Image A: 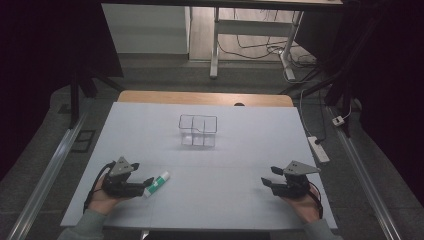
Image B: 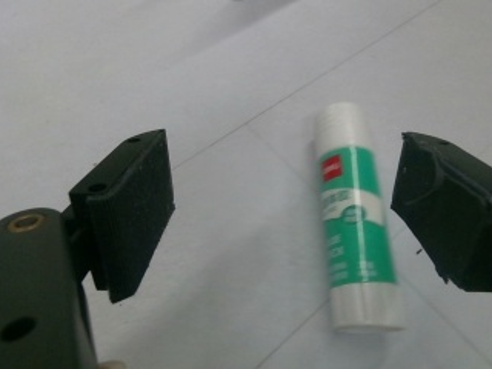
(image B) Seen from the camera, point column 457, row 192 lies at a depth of 7.4cm.
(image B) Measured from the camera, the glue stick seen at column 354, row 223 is 12.4cm away.
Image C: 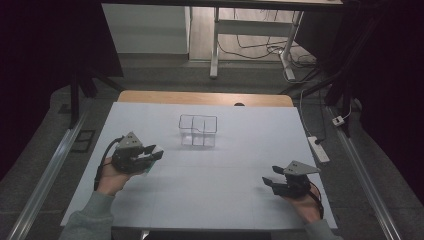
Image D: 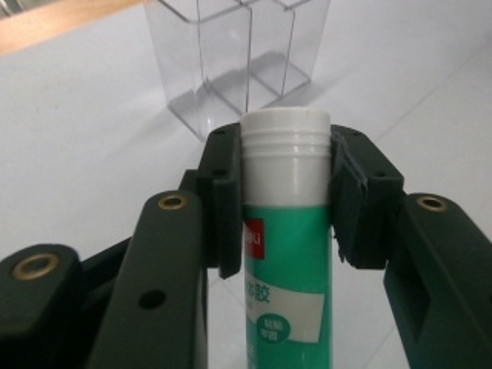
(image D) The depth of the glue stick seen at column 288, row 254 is 9.7cm.
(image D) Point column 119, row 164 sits 25.7cm from the camera.
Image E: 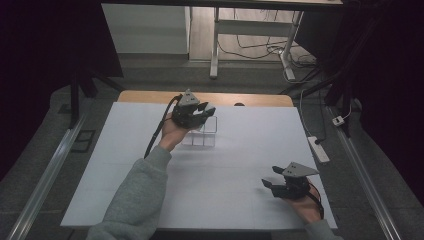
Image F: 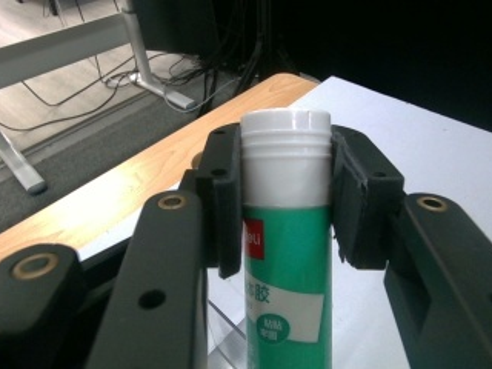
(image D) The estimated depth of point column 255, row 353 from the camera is 10.3cm.
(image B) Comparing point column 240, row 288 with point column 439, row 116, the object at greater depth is point column 439, row 116.
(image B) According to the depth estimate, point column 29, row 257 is 6.3cm from the camera.
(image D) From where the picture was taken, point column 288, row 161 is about 9.7cm away.
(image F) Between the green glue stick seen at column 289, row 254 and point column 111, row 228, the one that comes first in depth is the green glue stick seen at column 289, row 254.
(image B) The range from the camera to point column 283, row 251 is 14.6cm.
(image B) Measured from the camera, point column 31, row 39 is 22.1cm away.
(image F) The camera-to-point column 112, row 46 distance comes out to 157.8cm.
